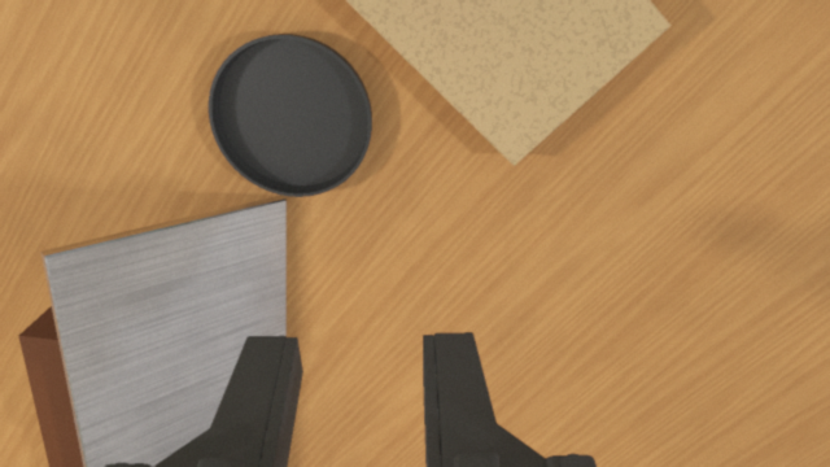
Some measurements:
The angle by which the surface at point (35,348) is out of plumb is 90°.
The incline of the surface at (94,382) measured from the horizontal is 47°.
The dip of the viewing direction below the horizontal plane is 64°.
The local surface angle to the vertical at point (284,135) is 90°.
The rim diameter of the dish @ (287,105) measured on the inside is 49 millimetres.
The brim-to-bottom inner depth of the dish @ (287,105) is 6 millimetres.
